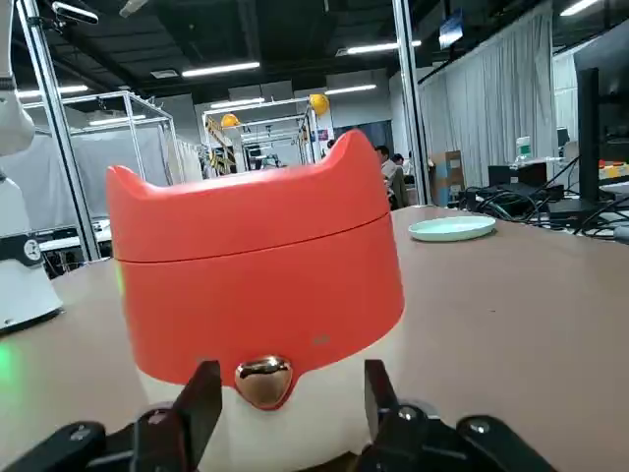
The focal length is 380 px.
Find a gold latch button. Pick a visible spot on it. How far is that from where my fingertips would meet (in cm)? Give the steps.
Where the fingertips would meet: at (294, 371), depth ≈ 15.6 cm
Gold latch button: at (264, 379), depth ≈ 17.5 cm
Ahead = object depth - fingertip depth = 17.5 - 15.6 = 1.9 cm
Right of the fingertips ≈ -1.5 cm
Down from the fingertips ≈ 1.1 cm
Total distance = √(ahead² + right² + down²) = √(1.9² + (-1.5)² + 1.1²) = 2.7 cm
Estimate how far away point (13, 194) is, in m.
0.618
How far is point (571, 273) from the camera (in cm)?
48.7
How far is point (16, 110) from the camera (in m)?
0.646
